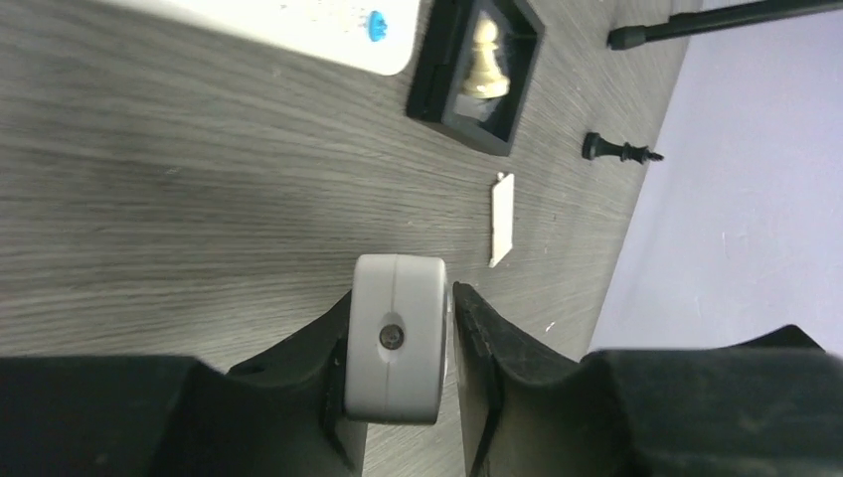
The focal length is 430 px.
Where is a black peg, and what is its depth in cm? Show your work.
Pixel: (616, 151)
Edges: (583, 145), (648, 149)
Span in the image = sqrt((648 - 583)^2 + (149 - 145)^2) = 65 px
Real span ≈ 5.3 cm
Depth = focal length * real span / span in the image = 430 * 5.3 / 65 = 35.1 cm
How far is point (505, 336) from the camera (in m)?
0.095
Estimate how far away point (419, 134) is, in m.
0.195
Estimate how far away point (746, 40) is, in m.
0.631
